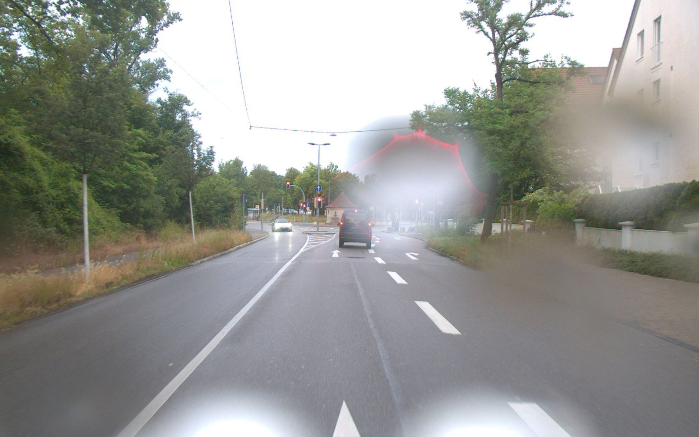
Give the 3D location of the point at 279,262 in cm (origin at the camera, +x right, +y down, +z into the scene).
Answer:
(-222, 134, 1911)

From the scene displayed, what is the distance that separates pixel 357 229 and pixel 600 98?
936 inches

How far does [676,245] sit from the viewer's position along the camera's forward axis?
17.5m

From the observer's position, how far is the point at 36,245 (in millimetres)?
21211

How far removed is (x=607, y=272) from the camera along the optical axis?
16.9 meters

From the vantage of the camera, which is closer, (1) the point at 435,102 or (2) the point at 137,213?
(1) the point at 435,102

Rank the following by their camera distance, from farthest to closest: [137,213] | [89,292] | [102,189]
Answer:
1. [137,213]
2. [102,189]
3. [89,292]

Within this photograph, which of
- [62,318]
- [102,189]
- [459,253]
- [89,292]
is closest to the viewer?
[62,318]

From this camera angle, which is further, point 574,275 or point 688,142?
point 688,142

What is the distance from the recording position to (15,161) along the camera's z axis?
22680 millimetres

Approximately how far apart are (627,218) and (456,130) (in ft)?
21.6

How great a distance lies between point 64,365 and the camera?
626 cm

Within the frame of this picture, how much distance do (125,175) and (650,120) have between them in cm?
2707

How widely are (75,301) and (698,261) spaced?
47.6ft

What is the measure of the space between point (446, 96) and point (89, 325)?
1746cm

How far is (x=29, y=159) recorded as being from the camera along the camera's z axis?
21.9 meters

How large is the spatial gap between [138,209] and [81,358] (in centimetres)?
2811

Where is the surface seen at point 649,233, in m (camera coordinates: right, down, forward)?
(9.55, 0.47, 19.04)

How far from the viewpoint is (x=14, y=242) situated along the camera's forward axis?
19595 mm

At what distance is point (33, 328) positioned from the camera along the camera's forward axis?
860cm

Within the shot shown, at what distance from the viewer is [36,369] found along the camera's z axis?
616cm

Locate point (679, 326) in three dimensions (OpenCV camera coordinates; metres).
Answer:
(4.94, 1.54, 8.93)

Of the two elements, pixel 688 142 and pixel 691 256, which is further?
pixel 688 142
